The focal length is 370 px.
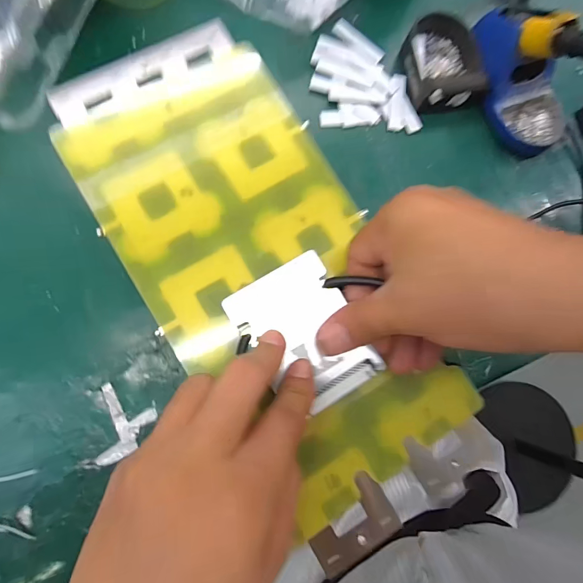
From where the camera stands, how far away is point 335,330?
0.662 feet

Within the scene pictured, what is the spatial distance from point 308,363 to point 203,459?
0.08 metres

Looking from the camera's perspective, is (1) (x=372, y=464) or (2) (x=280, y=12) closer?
(1) (x=372, y=464)

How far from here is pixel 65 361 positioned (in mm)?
337

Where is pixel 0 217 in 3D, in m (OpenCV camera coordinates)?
(-0.303, -0.077, 0.393)

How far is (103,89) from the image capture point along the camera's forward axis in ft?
0.78

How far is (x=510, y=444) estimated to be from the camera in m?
0.95

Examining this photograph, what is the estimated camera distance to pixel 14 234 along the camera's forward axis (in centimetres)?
38.5

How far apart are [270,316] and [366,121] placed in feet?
0.95

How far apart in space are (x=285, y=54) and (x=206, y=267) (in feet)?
1.02

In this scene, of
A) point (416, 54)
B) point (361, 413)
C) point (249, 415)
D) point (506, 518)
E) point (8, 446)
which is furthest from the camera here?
point (506, 518)

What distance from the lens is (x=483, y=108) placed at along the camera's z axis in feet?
1.33

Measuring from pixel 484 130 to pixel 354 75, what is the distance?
15.6 cm

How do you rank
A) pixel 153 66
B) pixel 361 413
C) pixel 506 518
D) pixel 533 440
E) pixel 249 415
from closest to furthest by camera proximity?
pixel 249 415 < pixel 361 413 < pixel 153 66 < pixel 506 518 < pixel 533 440

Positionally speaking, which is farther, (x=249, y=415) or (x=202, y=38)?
(x=202, y=38)

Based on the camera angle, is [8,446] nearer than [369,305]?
No

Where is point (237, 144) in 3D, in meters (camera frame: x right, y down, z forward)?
(-0.034, -0.093, 0.237)

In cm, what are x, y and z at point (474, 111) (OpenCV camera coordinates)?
(20.2, -19.8, 40.9)

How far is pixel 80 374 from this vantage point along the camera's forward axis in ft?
1.10

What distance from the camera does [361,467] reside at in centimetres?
21.2

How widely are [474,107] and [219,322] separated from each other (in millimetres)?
378

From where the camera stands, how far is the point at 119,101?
9.30 inches

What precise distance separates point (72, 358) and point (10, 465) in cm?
9.8
